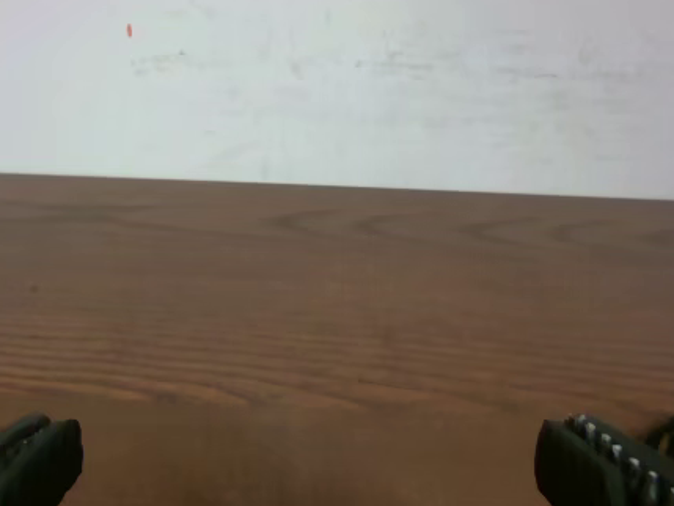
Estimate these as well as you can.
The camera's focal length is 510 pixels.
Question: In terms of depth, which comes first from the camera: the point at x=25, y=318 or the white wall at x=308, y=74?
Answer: point at x=25, y=318

